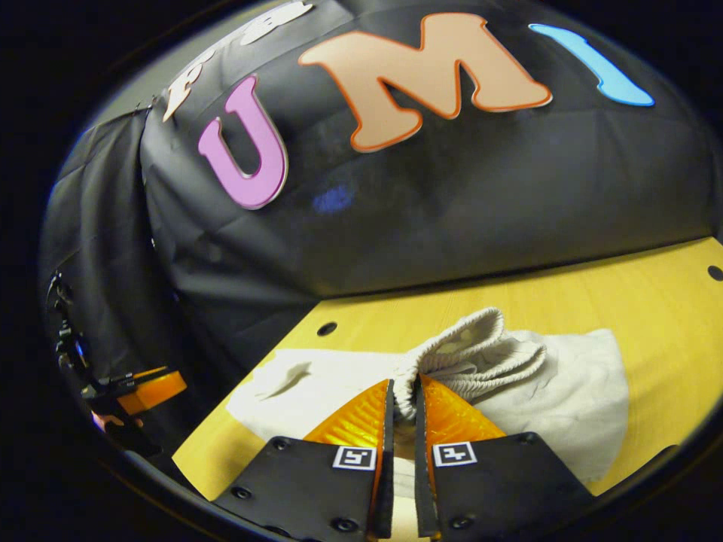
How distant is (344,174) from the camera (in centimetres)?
35.6

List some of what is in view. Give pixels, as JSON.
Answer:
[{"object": "cloth", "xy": [572, 400]}, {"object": "elastic waistband", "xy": [479, 354]}]

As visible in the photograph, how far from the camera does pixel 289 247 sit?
483 mm

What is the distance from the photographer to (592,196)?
0.22m

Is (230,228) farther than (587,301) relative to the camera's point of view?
Yes

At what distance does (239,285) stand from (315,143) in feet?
1.46

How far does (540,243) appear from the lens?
303mm

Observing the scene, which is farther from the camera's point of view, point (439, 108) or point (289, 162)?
point (289, 162)

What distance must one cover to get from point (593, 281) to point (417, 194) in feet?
1.10

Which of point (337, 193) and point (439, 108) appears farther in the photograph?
point (337, 193)

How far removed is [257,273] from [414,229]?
0.41 meters

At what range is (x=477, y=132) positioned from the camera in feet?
0.83

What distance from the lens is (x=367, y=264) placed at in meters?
0.45

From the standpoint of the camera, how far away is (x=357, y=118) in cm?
29.3

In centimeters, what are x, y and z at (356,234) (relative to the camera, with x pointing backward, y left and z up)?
(-41.9, 1.0, 7.2)

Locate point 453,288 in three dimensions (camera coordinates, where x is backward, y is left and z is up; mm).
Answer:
(-425, -171, -37)

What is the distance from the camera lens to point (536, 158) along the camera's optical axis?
0.24 meters

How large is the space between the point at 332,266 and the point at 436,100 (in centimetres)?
38.4
